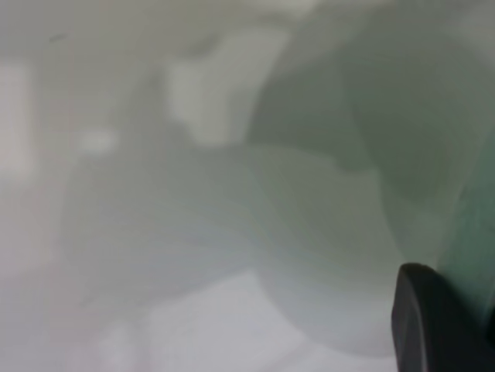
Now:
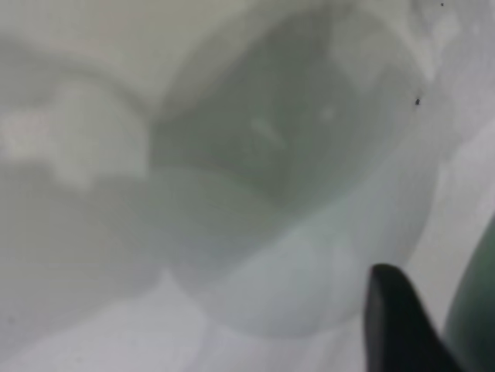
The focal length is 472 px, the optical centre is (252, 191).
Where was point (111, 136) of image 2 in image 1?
[292, 59]
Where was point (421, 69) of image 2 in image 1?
out of view
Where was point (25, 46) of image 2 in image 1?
out of view
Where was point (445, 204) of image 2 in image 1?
out of view
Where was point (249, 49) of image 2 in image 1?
out of view
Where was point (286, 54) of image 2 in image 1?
out of view
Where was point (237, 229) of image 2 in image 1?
[412, 165]
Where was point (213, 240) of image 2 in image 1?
[386, 176]
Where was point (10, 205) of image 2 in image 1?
[198, 130]
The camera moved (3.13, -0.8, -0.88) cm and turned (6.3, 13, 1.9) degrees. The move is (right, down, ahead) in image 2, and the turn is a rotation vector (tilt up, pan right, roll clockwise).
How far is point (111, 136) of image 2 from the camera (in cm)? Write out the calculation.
Match in image 1: (292, 59)
Lens distortion: small
Without the rotation = (292, 59) rotated by (-6.3, -13, -1.9) degrees = (181, 113)
Shift in x = 181 − 111 = 70 px
Pixels from centre = 181 − 252 = -71 px
Depth = (focal length × move right − pixels from centre × move ahead) / shift = (472 × 3.13 − (-71) × (-0.88)) / 70 = (1477.36 − 62.48) / 70 = 1414.88 / 70 = 20.2 cm
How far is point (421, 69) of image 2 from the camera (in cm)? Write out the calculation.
Match in image 1: out of view, so can't triangulate
Estimated depth ≈ 30.9 cm
